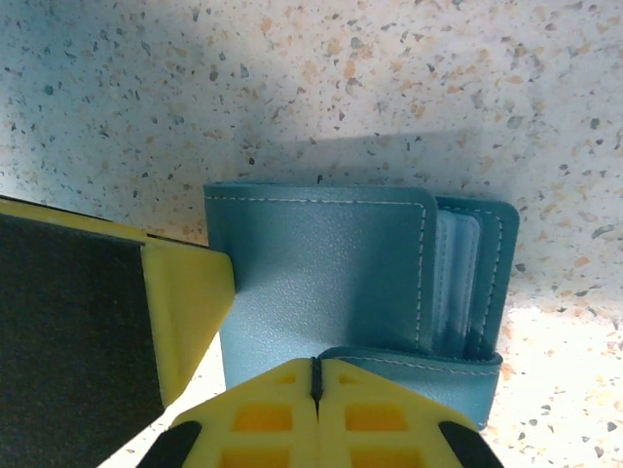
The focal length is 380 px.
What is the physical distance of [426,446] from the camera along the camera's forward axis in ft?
0.19

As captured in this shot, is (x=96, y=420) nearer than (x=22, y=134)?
Yes

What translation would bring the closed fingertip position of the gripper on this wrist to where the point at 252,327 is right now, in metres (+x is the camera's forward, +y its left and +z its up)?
(0.025, 0.020, 0.007)

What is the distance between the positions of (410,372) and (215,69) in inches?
4.05

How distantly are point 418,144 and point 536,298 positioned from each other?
0.183ft

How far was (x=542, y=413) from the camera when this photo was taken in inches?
4.68

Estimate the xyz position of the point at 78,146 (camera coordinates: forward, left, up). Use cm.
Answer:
(13.3, 8.2, 3.2)

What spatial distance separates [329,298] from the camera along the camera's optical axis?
10.7 centimetres

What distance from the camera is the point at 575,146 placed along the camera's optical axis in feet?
0.31

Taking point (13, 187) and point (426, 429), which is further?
point (13, 187)

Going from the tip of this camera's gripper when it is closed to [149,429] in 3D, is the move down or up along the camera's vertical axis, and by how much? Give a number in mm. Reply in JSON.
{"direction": "down", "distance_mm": 52}

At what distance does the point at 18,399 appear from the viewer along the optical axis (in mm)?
64

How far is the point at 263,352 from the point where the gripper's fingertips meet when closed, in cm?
3.2

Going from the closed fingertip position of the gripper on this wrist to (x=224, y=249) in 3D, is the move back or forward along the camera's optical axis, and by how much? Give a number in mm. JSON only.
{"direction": "forward", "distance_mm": 20}

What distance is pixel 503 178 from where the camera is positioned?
0.331 feet

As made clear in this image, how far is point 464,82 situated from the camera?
0.316 ft

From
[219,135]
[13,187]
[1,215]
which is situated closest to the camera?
[1,215]

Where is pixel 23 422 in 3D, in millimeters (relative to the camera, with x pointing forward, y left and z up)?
(64, 49, -31)

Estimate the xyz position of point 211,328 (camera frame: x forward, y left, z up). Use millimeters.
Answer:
(96, 26, -23)

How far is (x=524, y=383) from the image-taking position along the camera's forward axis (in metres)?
0.12

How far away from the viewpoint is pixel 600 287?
103 mm

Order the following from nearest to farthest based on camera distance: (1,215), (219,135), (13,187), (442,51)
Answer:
(1,215)
(442,51)
(219,135)
(13,187)

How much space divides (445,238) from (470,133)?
0.093ft

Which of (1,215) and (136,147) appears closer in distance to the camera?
(1,215)

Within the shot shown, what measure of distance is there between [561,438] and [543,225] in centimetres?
7.1

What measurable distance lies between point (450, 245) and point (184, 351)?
7.1 centimetres

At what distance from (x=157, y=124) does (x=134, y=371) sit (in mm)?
80
